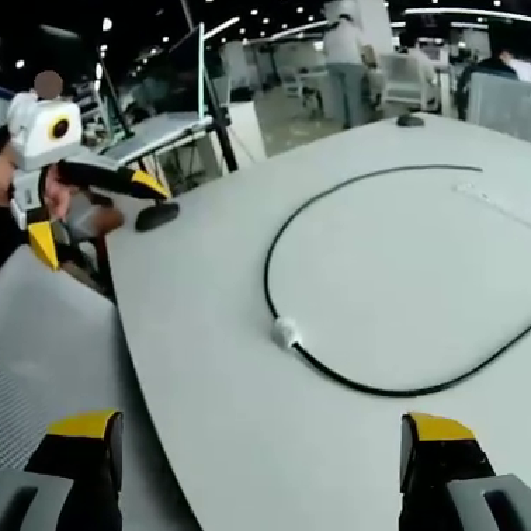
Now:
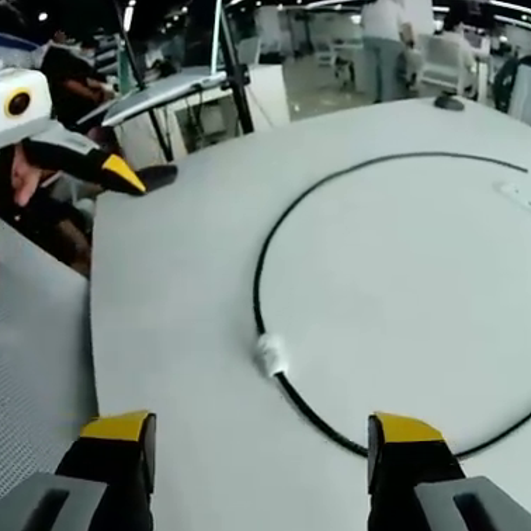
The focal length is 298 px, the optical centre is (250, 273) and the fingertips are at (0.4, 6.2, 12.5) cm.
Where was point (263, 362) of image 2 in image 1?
[281, 337]
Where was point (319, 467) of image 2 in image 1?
[340, 409]
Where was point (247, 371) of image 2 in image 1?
[268, 346]
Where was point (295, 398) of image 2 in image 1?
[312, 360]
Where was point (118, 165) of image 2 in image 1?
[145, 178]
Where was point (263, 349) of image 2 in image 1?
[280, 327]
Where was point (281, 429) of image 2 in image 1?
[302, 387]
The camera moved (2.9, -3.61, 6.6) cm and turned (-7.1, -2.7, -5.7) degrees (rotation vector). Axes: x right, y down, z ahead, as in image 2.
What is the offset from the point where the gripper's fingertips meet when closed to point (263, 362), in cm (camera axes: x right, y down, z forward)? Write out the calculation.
Match in image 1: (281, 337)
Lens distortion: small
With the camera's turn undone = (281, 337) rotated by (7.1, 2.7, 5.7) degrees = (290, 303)
Parallax in y = 303 - 362 = -59 px
Pixels from centre = 303 - 273 = 30 px
Depth = (focal length * move down - pixels from centre * move ahead) / parallax = (298 * (-3.61) - 30 * 6.6) / (-59) = (-1075.78 - 198) / (-59) = -1273.78 / (-59) = 21.6 cm
Right of the camera = (x - centre x) * depth / focal length = (263 - 250) * 21.6 / 298 = 0.9 cm
Down from the camera = (y - centre y) * depth / focal length = (362 - 273) * 21.6 / 298 = 6.5 cm
Offset = (right, down, depth) - fingertips = (0.9, 6.5, 21.6) - (0.4, 6.2, 12.5) = (0.5, 0.3, 9.1) cm
Between the fingers? no
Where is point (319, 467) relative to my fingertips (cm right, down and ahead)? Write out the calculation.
Match in image 1: (340, 409)
Lens distortion: too large to triangulate
Depth: about 15.9 cm
Right of the camera: about 4.4 cm
Down from the camera: about 12.4 cm
Offset = (right, down, depth) - fingertips = (4.4, 12.4, 15.9) - (0.4, 6.2, 12.5) = (4.0, 6.2, 3.4) cm
Between the fingers? no
